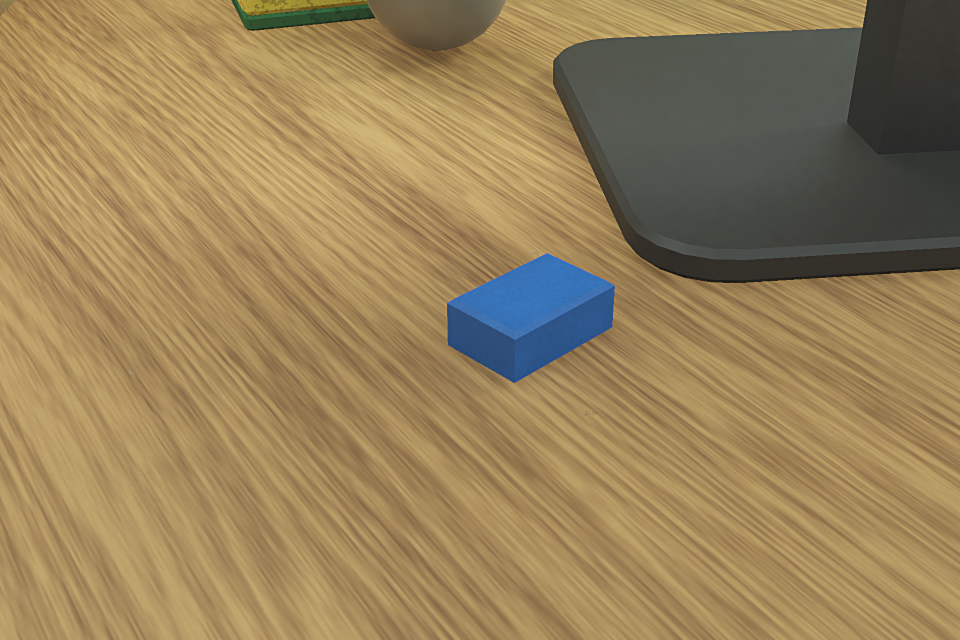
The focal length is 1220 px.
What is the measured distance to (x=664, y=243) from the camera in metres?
0.317

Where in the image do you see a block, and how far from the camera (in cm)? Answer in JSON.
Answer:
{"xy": [530, 316], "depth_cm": 27.6}

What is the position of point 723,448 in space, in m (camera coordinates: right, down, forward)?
(0.052, 0.027, 0.258)

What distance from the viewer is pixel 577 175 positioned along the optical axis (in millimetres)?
374

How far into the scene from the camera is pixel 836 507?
242mm

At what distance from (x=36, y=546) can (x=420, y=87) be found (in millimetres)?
249

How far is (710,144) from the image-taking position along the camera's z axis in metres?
0.368

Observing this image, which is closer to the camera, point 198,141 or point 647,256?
point 647,256

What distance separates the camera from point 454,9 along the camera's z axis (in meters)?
0.440

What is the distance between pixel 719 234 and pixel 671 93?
10.0cm

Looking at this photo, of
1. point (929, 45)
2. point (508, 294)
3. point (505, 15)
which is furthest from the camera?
point (505, 15)

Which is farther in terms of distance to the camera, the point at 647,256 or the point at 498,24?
the point at 498,24

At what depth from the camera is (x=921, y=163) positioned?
35.6 cm

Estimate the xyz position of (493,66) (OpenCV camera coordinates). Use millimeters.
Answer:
(5, -95, 455)

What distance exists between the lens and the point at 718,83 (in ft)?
1.351

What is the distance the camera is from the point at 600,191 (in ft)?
1.194

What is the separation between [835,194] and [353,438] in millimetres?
160

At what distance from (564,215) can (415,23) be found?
5.16 inches
